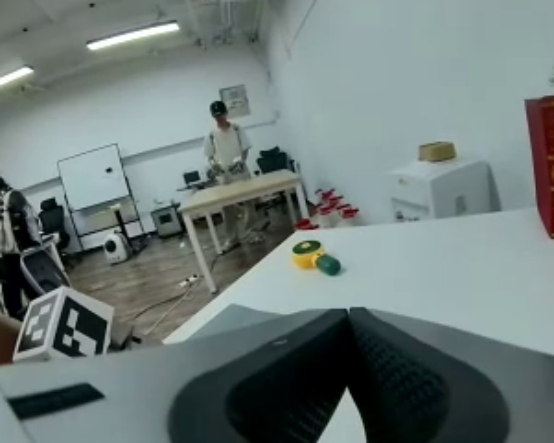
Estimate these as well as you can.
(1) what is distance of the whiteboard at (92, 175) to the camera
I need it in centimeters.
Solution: Somewhere near 462.5 centimeters.
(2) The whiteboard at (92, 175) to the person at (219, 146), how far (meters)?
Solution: Straight line: 2.960 meters.
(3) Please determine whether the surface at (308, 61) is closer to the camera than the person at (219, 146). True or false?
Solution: true
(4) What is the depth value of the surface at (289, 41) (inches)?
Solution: Looks like 111.7 inches.
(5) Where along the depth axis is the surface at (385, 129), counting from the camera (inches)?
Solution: Estimated at 56.9 inches.
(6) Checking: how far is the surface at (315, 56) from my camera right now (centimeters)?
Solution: Estimated at 217.2 centimeters.
